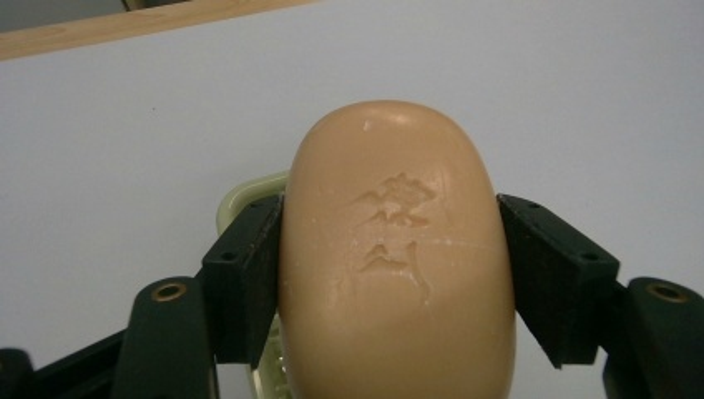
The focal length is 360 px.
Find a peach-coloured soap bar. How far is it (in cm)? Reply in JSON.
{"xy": [397, 291], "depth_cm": 7.2}
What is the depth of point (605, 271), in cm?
6.5
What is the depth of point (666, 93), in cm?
27.1
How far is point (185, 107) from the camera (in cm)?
24.9
